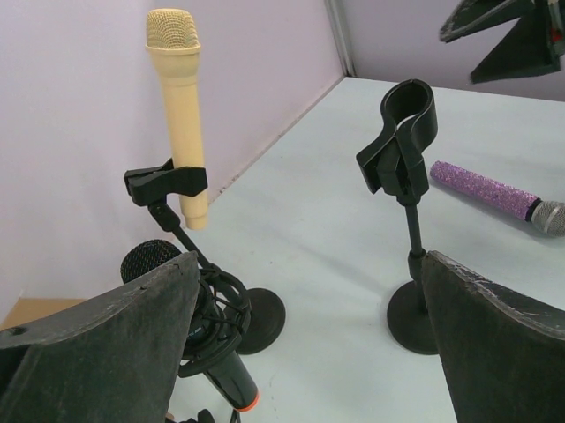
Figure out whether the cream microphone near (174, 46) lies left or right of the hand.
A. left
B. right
A
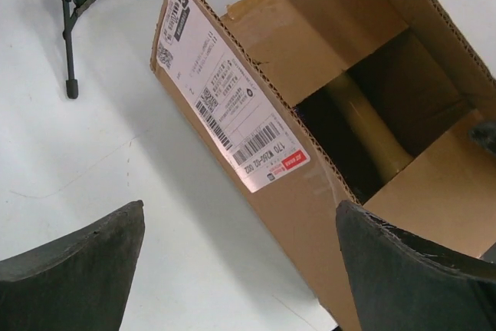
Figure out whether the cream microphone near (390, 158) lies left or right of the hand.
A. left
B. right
B
